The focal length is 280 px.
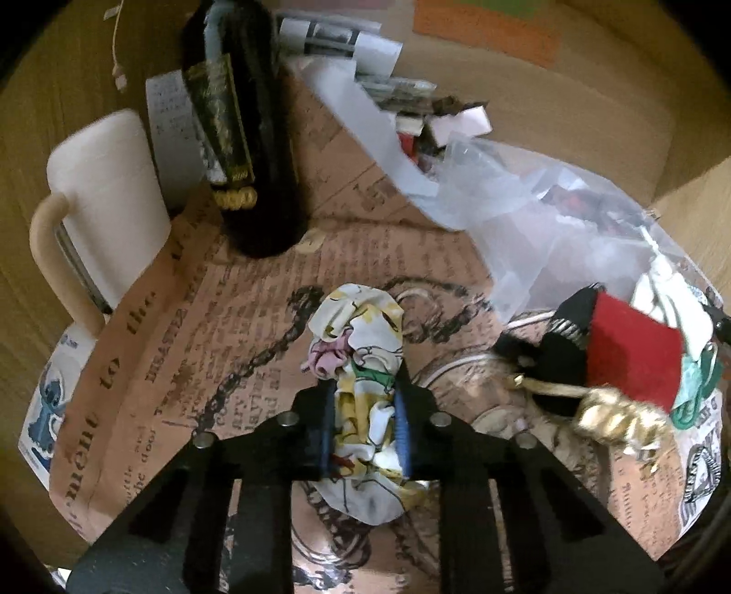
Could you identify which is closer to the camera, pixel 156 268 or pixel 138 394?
pixel 138 394

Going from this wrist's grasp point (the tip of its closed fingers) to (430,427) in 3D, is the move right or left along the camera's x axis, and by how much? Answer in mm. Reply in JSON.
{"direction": "right", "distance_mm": 20}

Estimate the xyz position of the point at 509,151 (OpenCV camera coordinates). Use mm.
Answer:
(142, -142, 227)

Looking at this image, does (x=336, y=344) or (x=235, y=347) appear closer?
(x=336, y=344)

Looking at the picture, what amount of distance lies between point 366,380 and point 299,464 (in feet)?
0.136

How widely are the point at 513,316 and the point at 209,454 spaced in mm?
175

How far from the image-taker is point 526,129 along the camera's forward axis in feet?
0.996

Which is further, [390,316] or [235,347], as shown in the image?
[235,347]

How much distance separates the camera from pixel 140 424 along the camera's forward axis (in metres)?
0.105

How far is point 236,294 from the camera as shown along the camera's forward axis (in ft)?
0.586

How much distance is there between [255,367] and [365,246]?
0.121 m

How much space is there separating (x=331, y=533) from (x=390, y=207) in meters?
0.204

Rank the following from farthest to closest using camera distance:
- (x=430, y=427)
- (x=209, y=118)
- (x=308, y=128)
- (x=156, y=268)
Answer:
(x=308, y=128)
(x=156, y=268)
(x=209, y=118)
(x=430, y=427)

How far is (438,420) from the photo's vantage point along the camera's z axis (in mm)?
79

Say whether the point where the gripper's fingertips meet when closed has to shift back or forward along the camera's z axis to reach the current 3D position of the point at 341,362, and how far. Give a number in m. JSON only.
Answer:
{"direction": "back", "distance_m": 0.027}

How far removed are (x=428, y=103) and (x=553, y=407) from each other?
0.870 feet

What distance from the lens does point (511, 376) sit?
135mm

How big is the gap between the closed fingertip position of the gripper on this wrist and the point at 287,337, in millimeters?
49

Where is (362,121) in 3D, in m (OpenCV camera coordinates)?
(-0.002, -0.151, 0.212)

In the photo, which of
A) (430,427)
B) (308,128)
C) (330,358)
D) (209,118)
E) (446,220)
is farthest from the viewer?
(446,220)

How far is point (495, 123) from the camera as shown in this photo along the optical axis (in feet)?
1.007

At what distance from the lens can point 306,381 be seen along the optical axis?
0.133 meters

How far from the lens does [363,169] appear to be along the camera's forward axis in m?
0.188

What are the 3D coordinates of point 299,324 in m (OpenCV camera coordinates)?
(-0.038, 0.016, 0.159)

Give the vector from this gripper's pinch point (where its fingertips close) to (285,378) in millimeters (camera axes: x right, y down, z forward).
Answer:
(-40, 6, 3)

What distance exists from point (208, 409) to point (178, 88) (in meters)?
0.243

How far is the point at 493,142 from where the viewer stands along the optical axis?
0.723ft
